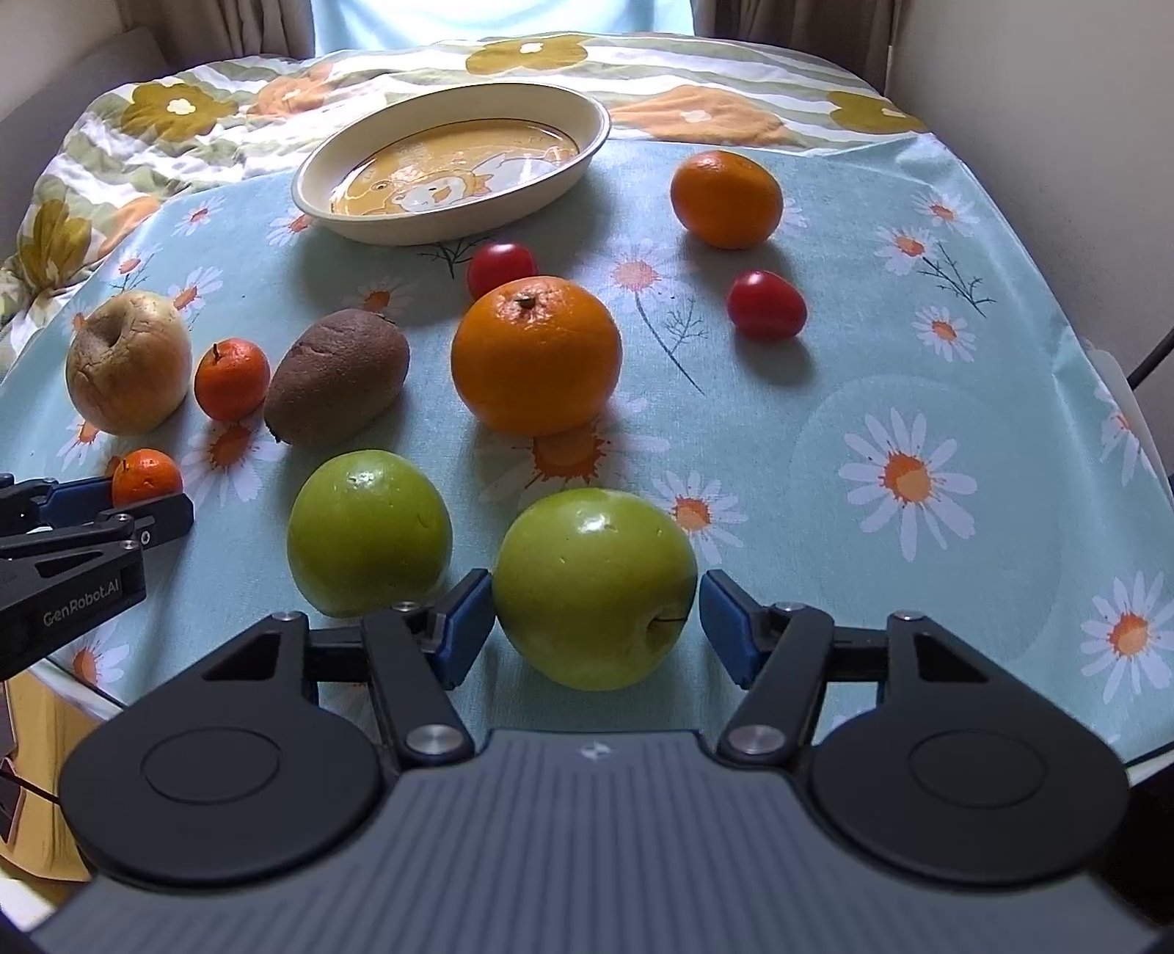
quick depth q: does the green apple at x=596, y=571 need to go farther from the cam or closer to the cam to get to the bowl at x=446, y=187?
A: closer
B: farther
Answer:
B
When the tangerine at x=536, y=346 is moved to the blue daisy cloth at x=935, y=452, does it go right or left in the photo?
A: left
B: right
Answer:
B
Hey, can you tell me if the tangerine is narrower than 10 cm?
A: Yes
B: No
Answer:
A
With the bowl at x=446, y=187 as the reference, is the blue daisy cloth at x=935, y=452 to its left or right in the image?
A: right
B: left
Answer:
A
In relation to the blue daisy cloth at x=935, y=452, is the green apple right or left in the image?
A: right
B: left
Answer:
B
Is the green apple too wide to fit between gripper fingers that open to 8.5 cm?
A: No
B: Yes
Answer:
A
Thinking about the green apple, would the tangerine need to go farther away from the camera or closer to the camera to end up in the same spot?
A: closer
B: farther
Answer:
A
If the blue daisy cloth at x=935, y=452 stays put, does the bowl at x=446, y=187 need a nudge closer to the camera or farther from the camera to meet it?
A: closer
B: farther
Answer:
A
